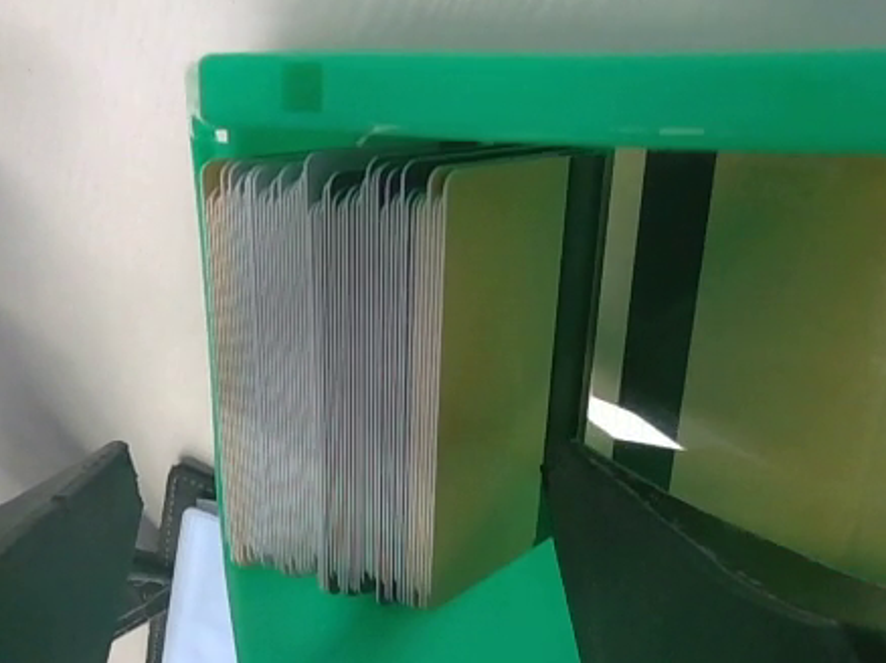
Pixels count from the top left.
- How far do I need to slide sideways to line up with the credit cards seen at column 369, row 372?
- 7 mm right
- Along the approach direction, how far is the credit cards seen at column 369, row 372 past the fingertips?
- 5 mm
